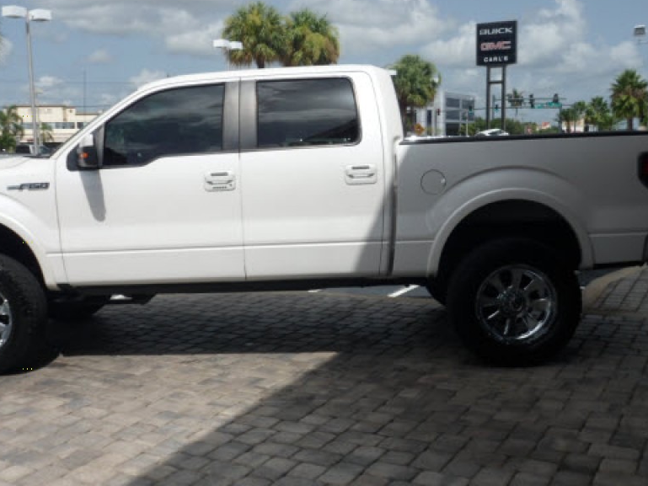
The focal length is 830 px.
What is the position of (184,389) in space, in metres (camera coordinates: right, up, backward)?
(-0.96, -1.01, -5.67)

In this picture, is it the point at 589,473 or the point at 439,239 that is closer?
the point at 589,473

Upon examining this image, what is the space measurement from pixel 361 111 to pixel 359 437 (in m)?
2.47

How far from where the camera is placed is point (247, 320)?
786cm

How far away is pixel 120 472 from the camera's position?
4.25 m

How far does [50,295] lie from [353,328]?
2646 mm

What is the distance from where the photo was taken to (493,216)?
6.08 m

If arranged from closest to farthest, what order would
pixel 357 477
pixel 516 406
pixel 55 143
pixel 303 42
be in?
pixel 357 477
pixel 516 406
pixel 55 143
pixel 303 42

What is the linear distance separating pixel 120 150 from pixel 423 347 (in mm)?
2825

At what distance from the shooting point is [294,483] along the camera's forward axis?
4.09 m

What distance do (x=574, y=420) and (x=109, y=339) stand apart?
13.6ft

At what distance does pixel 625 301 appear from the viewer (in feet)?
27.5

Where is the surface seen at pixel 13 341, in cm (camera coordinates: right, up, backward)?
(-228, -72, -599)

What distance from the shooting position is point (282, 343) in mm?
6963

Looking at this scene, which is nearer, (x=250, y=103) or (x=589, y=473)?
(x=589, y=473)

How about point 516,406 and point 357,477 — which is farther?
point 516,406

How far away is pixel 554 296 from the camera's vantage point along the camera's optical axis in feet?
19.7

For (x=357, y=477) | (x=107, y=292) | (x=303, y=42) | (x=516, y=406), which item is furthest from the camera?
(x=303, y=42)

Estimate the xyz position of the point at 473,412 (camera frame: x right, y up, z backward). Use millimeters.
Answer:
(910, -1035, -5094)

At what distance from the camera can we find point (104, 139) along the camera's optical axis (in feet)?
19.6

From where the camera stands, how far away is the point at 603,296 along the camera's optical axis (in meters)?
8.64

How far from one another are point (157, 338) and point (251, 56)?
126 ft

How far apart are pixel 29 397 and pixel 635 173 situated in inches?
176
